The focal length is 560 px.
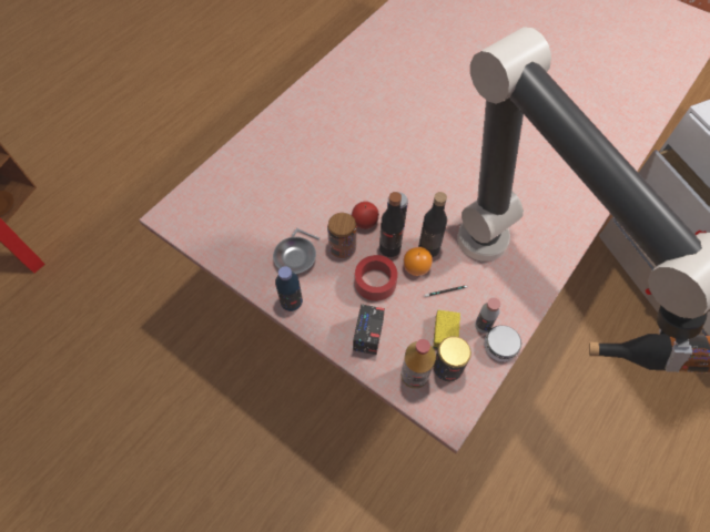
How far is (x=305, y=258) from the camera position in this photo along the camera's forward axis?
1.487 metres

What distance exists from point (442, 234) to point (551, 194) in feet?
1.359

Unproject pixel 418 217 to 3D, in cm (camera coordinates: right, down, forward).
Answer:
(17.9, -13.5, 155.7)

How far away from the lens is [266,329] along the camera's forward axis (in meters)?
2.128

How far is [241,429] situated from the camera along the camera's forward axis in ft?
6.373

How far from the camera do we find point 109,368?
205.2 centimetres

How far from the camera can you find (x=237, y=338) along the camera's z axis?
2110mm

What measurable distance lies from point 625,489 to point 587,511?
15.5 cm

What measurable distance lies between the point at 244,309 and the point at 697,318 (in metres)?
1.561

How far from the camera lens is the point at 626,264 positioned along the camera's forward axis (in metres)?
2.223

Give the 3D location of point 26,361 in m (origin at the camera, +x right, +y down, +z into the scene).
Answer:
(-1.220, 0.356, 2.064)

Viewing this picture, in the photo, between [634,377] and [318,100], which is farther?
[634,377]

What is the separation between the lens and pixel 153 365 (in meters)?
2.058

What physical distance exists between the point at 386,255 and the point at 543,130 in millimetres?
570

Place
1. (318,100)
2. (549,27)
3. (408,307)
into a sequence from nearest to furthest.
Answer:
(408,307), (318,100), (549,27)

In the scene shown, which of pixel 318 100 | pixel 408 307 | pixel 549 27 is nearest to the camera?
pixel 408 307

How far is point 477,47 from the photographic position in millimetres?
1905

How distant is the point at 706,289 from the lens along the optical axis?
2.939 feet

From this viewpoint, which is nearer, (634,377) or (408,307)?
(408,307)

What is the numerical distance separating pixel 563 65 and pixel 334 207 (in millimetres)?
950

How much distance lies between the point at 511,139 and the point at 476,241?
356 millimetres

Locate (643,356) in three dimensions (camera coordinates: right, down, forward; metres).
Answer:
(0.593, 0.185, 1.141)
